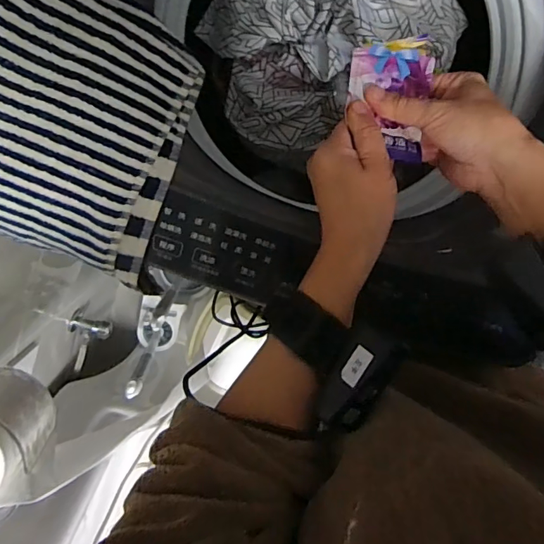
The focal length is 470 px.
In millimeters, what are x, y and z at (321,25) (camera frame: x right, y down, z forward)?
(53, -266, 474)

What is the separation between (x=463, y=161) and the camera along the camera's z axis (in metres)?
0.31

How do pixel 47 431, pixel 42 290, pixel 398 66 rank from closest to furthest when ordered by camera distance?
1. pixel 398 66
2. pixel 47 431
3. pixel 42 290

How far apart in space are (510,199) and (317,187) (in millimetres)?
130

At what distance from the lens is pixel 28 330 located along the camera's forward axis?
0.73 meters

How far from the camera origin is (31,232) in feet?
1.21

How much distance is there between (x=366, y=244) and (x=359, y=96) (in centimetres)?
11.3

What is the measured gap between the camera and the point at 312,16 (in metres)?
0.47

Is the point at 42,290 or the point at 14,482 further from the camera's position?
the point at 42,290

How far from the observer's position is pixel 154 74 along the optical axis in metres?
0.34

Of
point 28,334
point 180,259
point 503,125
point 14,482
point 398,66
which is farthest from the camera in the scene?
point 28,334

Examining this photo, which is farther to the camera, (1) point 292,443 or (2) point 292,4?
(2) point 292,4

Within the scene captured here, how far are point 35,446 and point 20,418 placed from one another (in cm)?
3.1

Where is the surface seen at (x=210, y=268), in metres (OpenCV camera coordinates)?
(-0.050, -0.005, 0.387)

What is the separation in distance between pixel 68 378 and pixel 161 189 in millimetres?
793

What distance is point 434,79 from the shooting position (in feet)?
1.08

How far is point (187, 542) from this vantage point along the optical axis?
250 mm

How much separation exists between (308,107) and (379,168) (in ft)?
0.74

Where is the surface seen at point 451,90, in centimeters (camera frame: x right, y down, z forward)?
(13.0, -13.2, 32.3)

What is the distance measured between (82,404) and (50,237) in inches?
32.29

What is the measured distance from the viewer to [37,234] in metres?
0.37

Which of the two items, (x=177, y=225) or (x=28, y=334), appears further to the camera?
(x=28, y=334)

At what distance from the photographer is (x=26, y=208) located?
353 mm
